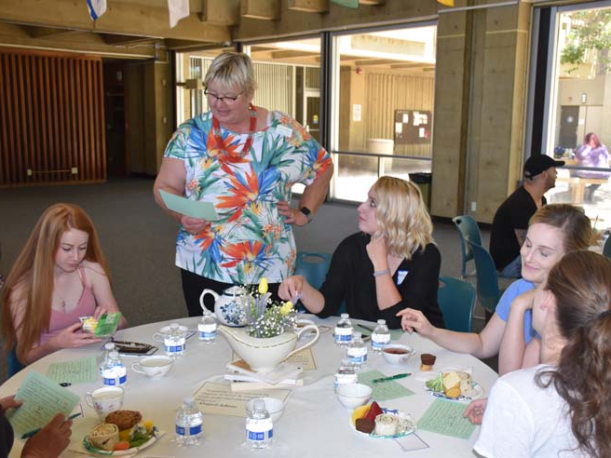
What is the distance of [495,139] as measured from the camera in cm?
867

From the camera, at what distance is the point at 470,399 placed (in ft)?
6.09

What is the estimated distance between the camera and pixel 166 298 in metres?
5.83

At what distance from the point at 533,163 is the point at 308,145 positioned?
248 centimetres

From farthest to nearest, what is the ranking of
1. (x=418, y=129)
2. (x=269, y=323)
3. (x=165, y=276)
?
(x=418, y=129), (x=165, y=276), (x=269, y=323)

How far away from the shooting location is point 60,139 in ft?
49.0

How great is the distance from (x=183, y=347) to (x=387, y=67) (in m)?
9.49

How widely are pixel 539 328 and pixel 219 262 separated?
1541 mm

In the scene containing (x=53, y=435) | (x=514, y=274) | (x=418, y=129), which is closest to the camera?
(x=53, y=435)

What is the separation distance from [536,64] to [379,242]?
6.70m

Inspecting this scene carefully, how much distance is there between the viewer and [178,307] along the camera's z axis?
5.55 m

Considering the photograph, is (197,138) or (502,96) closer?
(197,138)

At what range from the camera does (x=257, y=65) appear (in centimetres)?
1308

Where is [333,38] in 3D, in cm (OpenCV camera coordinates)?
(50, -337, 1107)

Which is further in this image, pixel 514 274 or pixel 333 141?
pixel 333 141

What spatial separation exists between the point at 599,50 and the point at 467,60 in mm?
1725

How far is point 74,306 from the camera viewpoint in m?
2.67

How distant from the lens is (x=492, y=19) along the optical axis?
844 centimetres

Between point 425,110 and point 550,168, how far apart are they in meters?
5.84

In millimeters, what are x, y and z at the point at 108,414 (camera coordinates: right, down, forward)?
(-521, 492, 1670)

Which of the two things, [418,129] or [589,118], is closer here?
[589,118]

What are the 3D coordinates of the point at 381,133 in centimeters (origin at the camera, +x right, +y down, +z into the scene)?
(138, -174, 1140)

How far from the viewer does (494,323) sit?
2.33m
